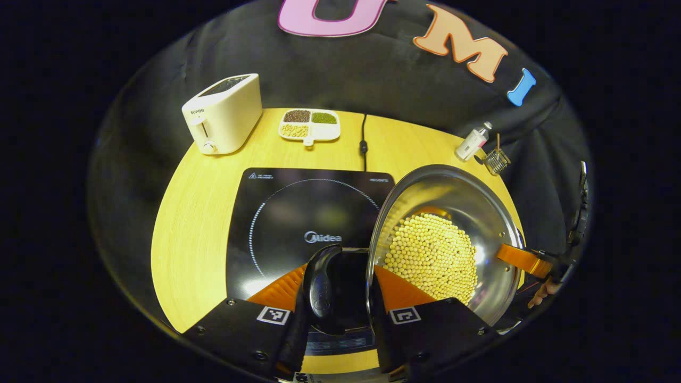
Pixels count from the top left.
Which one is farther, camera-wise: point (274,170) or point (443,242)?
That's point (274,170).
camera to point (432,187) distance pls
About 18.7 centimeters.
Which is nearest the camera out of point (362,223) and point (295,315)?
Point (295,315).
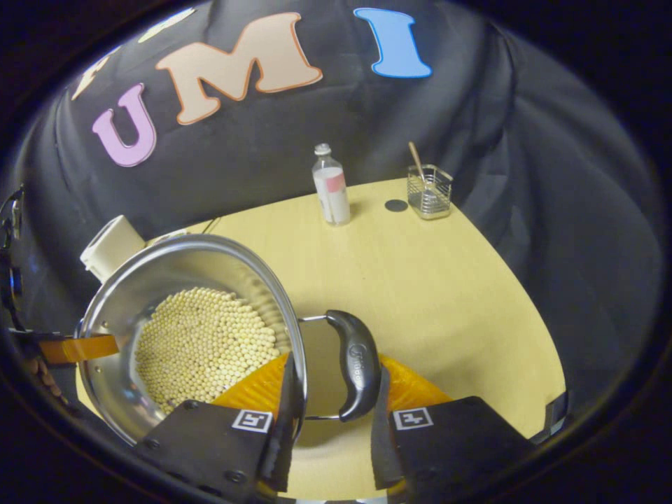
Which one is farther, camera-wise: point (265,274) or point (500,323)?
That's point (500,323).
camera to point (433,342) distance pls
About 26.2 centimeters.
Which is nearest the camera out of point (366,101) and point (288,199)?
Point (366,101).
